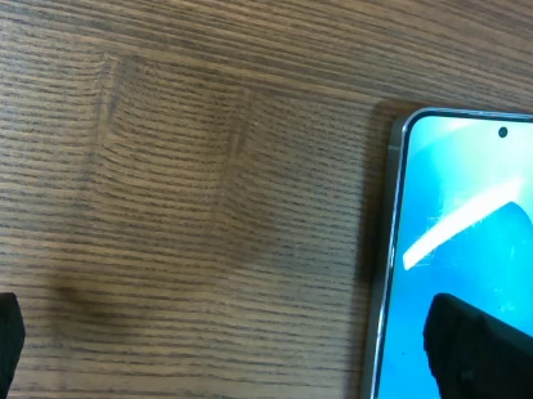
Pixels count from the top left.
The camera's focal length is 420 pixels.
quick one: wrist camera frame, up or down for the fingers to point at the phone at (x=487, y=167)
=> up
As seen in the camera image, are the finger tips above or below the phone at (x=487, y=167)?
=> below
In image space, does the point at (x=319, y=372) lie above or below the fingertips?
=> below
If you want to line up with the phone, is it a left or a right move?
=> right
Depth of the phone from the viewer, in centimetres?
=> 13.1 cm
